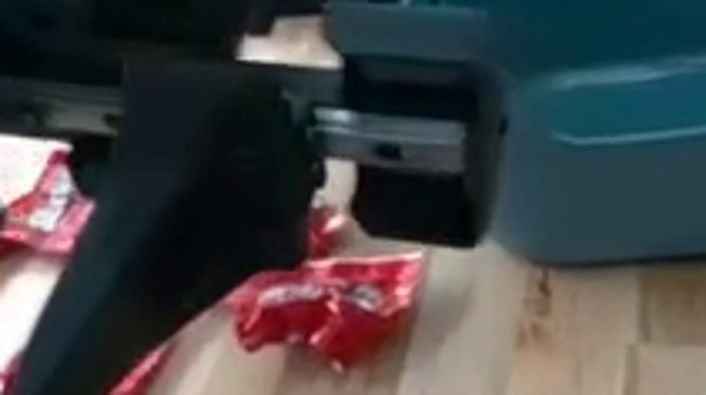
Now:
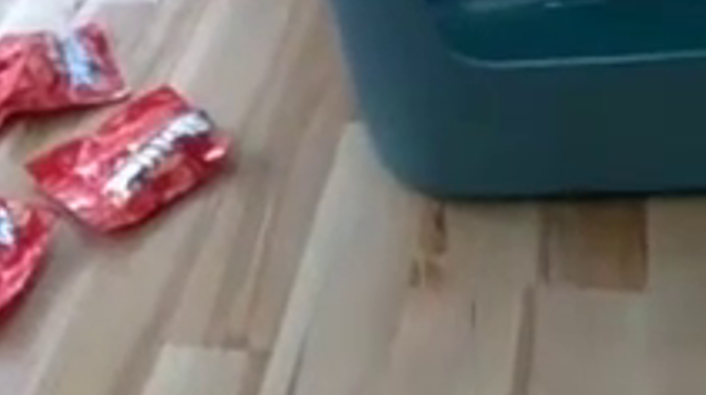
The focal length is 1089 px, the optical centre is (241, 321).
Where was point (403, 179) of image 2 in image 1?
[507, 248]
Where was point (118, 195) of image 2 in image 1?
hidden
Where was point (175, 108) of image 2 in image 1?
hidden
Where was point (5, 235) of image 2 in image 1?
hidden
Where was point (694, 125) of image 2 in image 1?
out of view
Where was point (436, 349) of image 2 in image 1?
out of view
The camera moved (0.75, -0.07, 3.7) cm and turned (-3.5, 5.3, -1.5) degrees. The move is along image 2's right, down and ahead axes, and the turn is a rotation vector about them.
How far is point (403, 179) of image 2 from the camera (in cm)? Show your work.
Same point in image 1: (507, 248)
Lens distortion: small
With the camera's turn undone = (507, 248) rotated by (3.5, -5.3, 1.5) degrees = (406, 188)
Disparity in y = 188 - 179 = 9 px, too small to triangulate
Estimated depth ≈ 45.4 cm
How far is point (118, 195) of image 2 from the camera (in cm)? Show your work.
Same point in image 1: hidden, so can't triangulate
Estimated depth ≈ 47.9 cm
